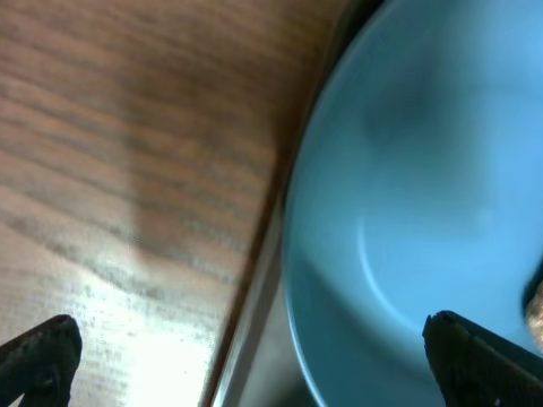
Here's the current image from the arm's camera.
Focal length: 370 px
From the end effector fingertips to the plate seen at (453, 175) it is 114 mm.
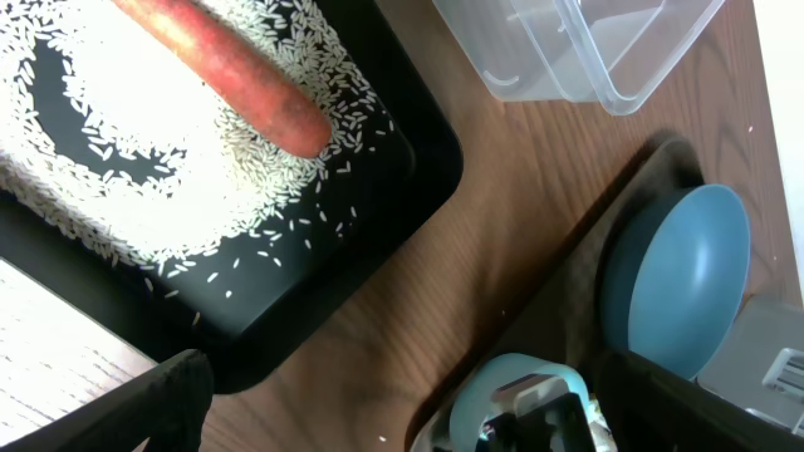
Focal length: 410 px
From the end effector fingertips to the carrot seen at (219, 55) it is 162 mm.
